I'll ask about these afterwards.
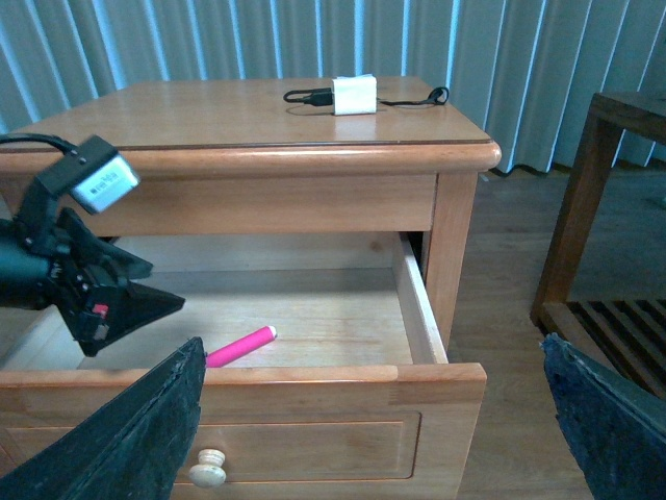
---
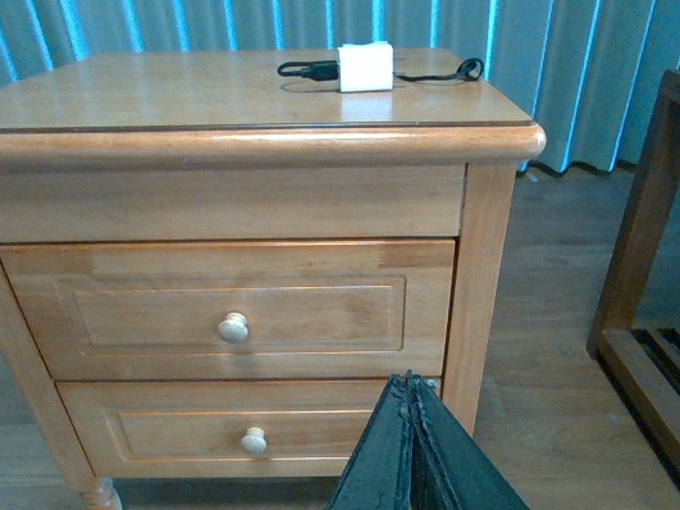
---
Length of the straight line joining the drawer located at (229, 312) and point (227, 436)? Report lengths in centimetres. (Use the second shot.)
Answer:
~16.6cm
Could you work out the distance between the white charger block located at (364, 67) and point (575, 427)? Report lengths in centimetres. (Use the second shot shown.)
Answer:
~61.4cm
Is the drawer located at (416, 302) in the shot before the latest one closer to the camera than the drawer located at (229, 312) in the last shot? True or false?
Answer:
true
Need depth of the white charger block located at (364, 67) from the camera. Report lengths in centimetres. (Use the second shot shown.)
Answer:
~44.4cm
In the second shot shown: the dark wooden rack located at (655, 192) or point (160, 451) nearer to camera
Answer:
point (160, 451)
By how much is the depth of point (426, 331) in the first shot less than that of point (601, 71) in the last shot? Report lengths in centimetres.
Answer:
106.5cm
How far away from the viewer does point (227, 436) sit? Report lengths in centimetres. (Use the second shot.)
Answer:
~53.0cm
